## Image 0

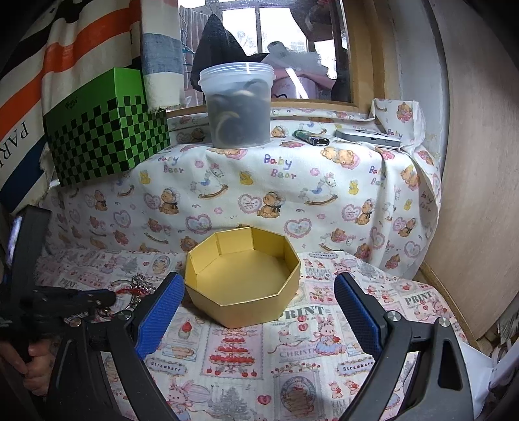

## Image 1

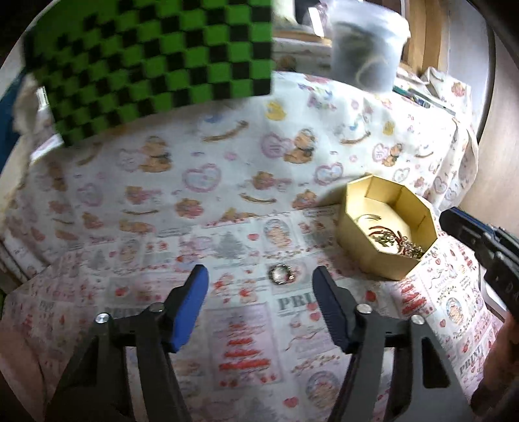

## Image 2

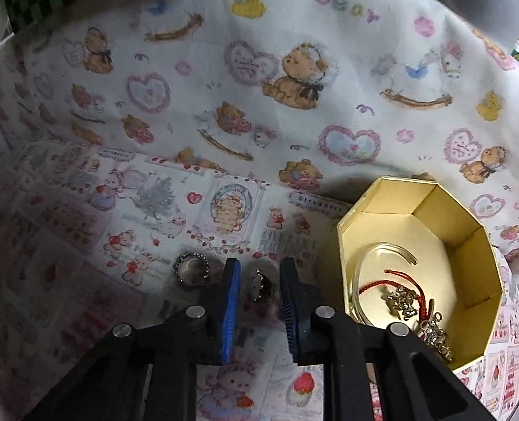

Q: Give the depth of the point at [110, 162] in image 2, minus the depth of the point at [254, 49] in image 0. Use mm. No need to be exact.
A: -166 mm.
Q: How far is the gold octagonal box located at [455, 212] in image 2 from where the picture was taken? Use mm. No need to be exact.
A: Around 131 mm.
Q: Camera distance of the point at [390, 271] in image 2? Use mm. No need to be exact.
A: Around 136 mm.
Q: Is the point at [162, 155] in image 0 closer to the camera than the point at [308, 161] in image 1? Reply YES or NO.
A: NO.
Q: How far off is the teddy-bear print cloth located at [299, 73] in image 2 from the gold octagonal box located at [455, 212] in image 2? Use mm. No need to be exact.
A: Around 139 mm.
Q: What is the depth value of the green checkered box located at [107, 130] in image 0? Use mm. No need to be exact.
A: Around 165 mm.
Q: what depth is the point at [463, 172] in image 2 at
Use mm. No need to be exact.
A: Around 116 mm.
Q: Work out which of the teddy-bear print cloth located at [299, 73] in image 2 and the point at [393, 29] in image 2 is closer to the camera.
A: The point at [393, 29] in image 2.
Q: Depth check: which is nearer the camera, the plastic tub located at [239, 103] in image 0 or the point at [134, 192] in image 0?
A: The plastic tub located at [239, 103] in image 0.
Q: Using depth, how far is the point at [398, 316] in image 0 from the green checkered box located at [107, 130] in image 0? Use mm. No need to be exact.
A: Around 296 mm.
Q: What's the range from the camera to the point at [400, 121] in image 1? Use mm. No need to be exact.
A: Around 156 mm.
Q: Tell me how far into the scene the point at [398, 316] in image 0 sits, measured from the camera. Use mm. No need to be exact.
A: Around 62 mm.
